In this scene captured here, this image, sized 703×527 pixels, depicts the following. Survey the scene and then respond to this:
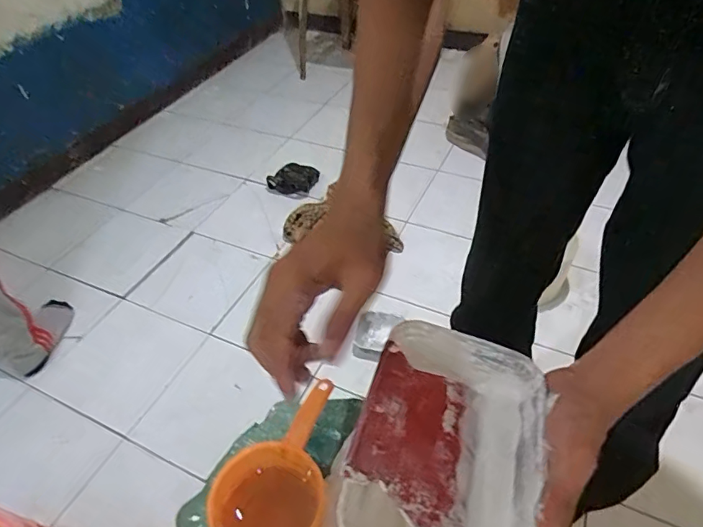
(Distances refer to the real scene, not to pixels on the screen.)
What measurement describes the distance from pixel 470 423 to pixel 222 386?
82.8 centimetres

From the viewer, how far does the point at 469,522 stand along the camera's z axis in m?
0.310

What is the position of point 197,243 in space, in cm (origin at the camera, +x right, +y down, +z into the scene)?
(-44.5, -5.8, 139.3)

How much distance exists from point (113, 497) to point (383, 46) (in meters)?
0.949

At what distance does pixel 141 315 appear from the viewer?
1.312 m

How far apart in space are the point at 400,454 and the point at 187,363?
3.007 ft

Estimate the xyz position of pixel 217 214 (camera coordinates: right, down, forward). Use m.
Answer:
(-0.430, -0.157, 1.540)

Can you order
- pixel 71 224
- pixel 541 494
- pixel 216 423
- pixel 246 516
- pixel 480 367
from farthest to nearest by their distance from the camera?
pixel 71 224
pixel 216 423
pixel 246 516
pixel 480 367
pixel 541 494

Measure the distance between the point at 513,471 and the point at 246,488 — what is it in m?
0.423

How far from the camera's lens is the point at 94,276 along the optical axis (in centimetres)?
143.2

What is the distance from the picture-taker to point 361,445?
0.294 meters

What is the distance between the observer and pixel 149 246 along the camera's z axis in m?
1.540

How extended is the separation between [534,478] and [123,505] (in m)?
0.887

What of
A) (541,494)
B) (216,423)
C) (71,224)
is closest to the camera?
(541,494)

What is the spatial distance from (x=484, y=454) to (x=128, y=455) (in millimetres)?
876

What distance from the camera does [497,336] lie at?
68.8 cm

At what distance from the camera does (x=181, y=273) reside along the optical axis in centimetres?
132.9

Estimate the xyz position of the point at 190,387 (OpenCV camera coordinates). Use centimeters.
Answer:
(-35.8, 27.6, 107.2)

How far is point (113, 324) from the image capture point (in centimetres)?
124.0

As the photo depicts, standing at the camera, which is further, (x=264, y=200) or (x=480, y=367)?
(x=264, y=200)

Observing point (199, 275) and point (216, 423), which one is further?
point (199, 275)

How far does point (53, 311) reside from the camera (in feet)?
3.991

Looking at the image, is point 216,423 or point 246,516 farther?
point 216,423
